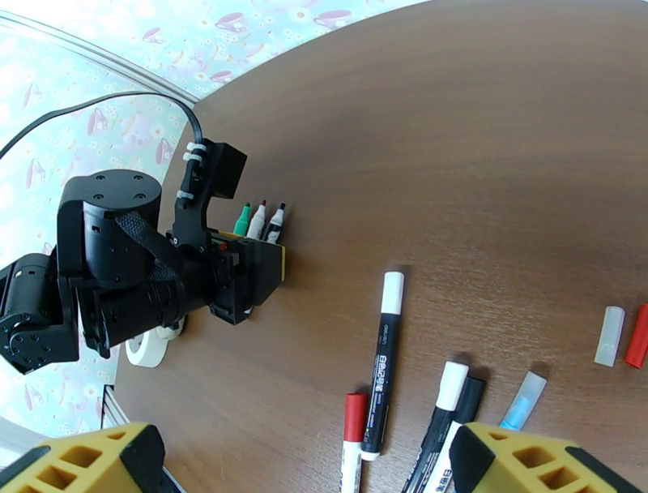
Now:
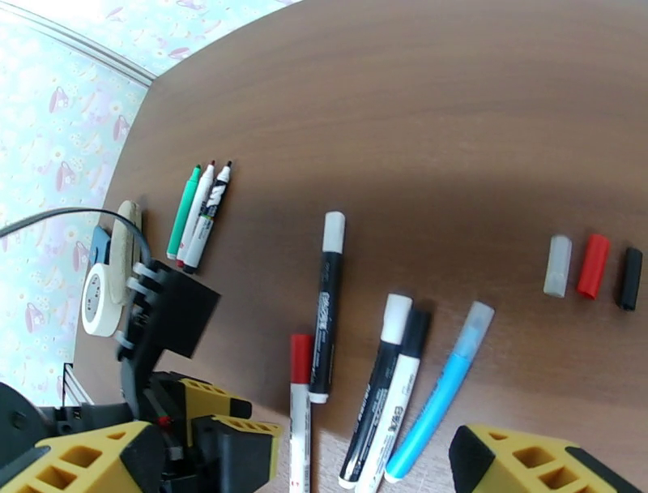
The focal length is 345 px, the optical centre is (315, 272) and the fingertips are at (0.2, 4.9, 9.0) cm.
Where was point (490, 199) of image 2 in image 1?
[550, 264]
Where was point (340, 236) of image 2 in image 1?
[399, 297]
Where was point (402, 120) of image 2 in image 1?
[461, 170]
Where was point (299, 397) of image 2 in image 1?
[351, 454]
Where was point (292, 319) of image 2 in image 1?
[349, 380]
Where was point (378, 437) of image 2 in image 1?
out of view
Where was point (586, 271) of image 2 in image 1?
[634, 342]
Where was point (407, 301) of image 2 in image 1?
[464, 368]
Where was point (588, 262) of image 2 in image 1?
[637, 333]
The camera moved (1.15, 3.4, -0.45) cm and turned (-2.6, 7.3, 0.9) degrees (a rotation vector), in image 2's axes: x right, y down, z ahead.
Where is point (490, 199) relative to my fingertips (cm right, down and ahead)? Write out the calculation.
Same point in image 1: (550, 264)
Lens distortion: too large to triangulate
Depth by eye ~ 21.2 cm
Right of the camera ~ 12.3 cm
Down from the camera ~ -5.1 cm
Offset = (right, down, depth) - fingertips = (12.3, -5.1, 21.2) - (0.2, 4.9, 9.0) = (12.1, -10.0, 12.2) cm
Between the fingers? no
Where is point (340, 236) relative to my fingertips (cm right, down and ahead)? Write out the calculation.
Same point in image 1: (399, 297)
Lens distortion: small
Without the rotation = (399, 297) rotated by (2.6, -7.3, -0.9) degrees = (354, 280)
Disparity in y = 280 - 236 = 44 px
Pixels from centre = 280 - 272 = 8 px
Depth = (focal length * move down - pixels from centre * move ahead) / disparity = (345 * 3.4 - 8 * (-0.45)) / 44 = (1173 - (-3.6)) / 44 = 1176.6 / 44 = 26.7 cm
Right of the camera = (x - centre x) * depth / focal length = (340 - 315) * 26.7 / 345 = 1.9 cm
Down from the camera = (y - centre y) * depth / focal length = (236 - 272) * 26.7 / 345 = -2.8 cm
Offset = (right, down, depth) - fingertips = (1.9, -2.8, 26.7) - (0.2, 4.9, 9.0) = (1.7, -7.7, 17.7) cm
Between the fingers? no
